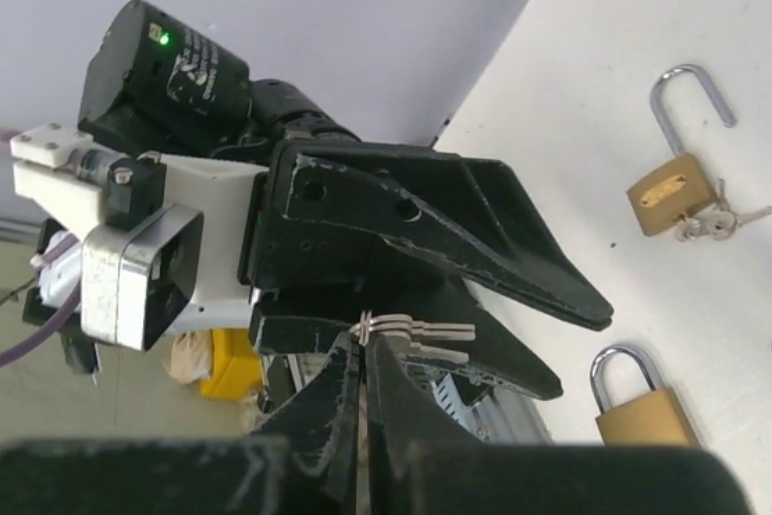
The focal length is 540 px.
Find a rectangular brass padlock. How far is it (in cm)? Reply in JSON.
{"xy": [675, 192], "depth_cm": 42.1}
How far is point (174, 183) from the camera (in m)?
0.185
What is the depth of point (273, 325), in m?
0.209
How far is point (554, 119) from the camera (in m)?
0.563
